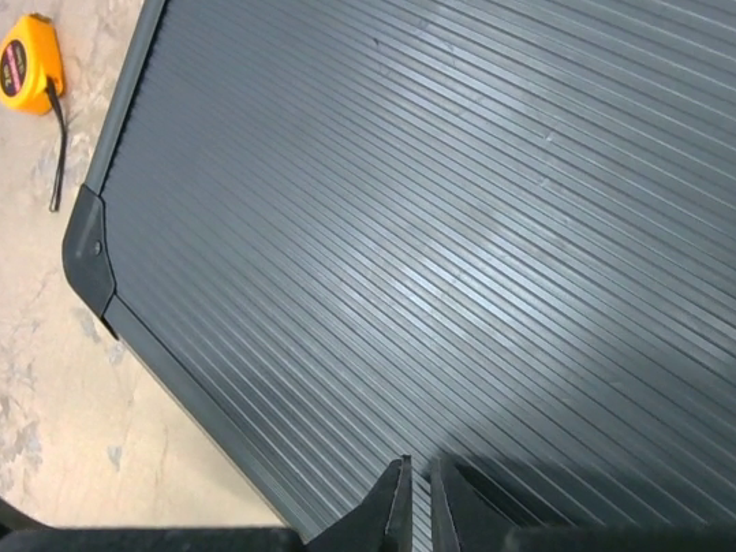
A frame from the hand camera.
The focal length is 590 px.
**Does the yellow tape measure located at (27, 75) lie on the left-hand or right-hand side of the gripper?**
left

**How far past the fingertips, in the pointing direction, is the yellow tape measure located at (27, 75)? (in cm) Number only.**
33.6

